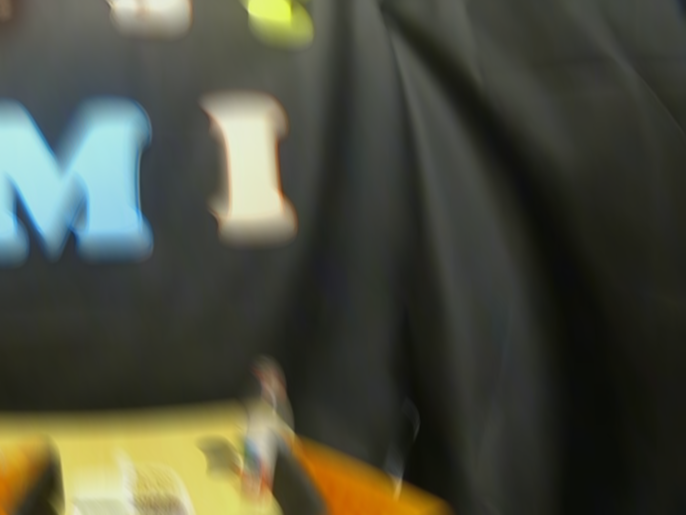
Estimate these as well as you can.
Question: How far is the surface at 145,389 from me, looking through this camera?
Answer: ~69.2 centimetres

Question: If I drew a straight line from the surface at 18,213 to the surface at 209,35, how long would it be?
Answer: ~59.2 centimetres

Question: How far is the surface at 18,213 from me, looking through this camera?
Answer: ~56.3 centimetres

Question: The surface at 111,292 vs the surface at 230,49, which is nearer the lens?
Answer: the surface at 111,292

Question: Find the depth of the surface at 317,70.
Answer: ~89.3 centimetres

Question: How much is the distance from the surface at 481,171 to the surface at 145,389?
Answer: ~82.4 centimetres

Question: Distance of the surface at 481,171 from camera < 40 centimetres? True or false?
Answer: false

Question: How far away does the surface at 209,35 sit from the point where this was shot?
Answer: ~76.1 centimetres

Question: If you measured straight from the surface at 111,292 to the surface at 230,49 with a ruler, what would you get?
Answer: ~63.6 centimetres

